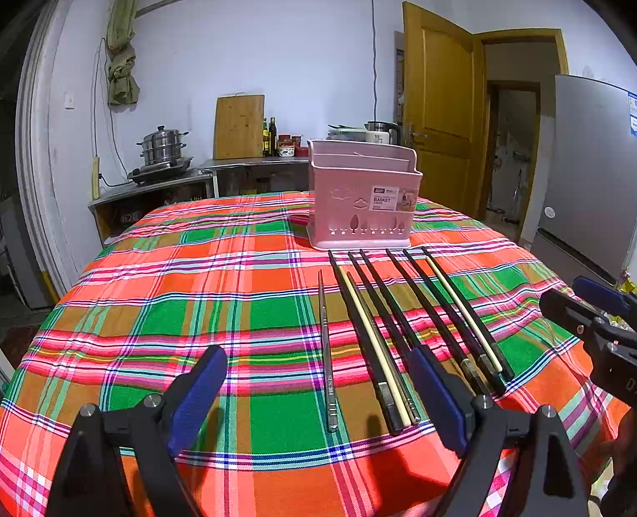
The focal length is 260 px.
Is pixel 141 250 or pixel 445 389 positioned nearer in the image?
pixel 445 389

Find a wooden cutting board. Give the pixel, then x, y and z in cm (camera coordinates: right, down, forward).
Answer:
[239,126], at (-48.8, -84.0, 140.8)

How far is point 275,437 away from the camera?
11.9 cm

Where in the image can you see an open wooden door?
(441,108)

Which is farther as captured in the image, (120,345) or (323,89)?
(323,89)

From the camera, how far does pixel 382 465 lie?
0.10 m

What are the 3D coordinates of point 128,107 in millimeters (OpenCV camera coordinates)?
(-1241, -1033, 1116)

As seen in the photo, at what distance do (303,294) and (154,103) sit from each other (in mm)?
1761

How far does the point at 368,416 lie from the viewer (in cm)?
13.3

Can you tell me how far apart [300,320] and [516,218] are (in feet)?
13.88

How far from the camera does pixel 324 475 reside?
9.9cm

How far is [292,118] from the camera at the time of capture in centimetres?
152.0

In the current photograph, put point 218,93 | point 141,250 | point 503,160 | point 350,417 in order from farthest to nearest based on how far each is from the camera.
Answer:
point 503,160 > point 218,93 > point 141,250 > point 350,417

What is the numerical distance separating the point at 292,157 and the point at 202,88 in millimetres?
794

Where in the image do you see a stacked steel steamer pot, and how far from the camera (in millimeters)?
(162, 147), 1095 millimeters

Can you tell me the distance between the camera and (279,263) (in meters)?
0.29

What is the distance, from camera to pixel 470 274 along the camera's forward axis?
11.08 inches

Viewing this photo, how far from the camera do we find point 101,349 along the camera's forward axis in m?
0.16

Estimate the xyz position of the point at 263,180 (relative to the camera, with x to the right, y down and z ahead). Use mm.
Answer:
(-348, -498, 1548)

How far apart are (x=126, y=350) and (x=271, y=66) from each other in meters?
1.78
